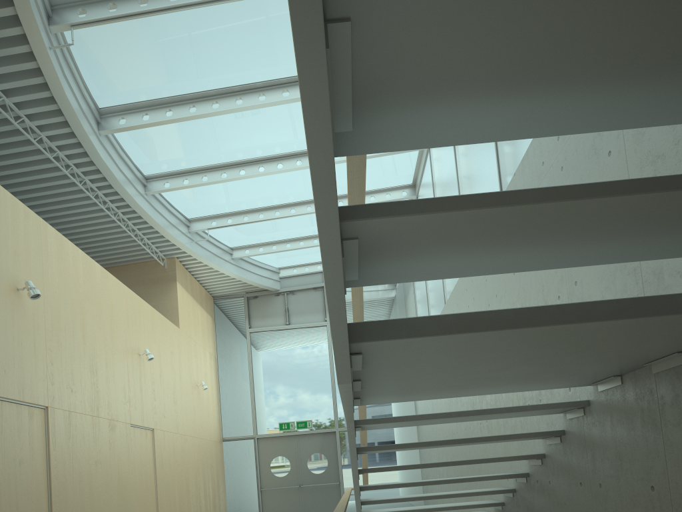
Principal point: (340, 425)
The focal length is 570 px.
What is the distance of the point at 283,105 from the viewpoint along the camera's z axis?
7.61 m

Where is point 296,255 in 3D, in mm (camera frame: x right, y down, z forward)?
(-1055, -3984, 13281)

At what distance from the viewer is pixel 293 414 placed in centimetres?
1373

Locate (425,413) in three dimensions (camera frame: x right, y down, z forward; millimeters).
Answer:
(1759, -259, 11718)

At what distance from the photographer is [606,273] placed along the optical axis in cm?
324

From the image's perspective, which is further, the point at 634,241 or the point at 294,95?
the point at 294,95

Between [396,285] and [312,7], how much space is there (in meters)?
13.4

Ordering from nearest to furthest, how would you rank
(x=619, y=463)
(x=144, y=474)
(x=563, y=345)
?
(x=563, y=345), (x=619, y=463), (x=144, y=474)

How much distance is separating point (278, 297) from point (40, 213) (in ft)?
20.3

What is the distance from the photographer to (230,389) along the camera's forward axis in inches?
544

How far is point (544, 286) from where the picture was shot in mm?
4251

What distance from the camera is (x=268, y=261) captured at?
13.4 m

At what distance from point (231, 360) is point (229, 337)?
568mm

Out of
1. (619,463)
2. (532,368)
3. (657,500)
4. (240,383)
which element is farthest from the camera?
(240,383)

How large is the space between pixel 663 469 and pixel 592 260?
1.55 meters

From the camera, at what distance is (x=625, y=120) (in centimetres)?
129

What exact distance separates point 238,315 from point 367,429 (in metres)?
10.7

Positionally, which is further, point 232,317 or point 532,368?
point 232,317

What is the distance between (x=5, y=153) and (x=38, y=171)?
0.58 meters

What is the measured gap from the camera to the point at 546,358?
2.41 m

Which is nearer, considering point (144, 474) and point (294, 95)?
point (294, 95)

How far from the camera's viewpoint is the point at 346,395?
2.24m

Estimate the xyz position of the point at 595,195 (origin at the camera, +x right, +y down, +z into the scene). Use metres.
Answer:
(0.59, -0.53, 1.31)
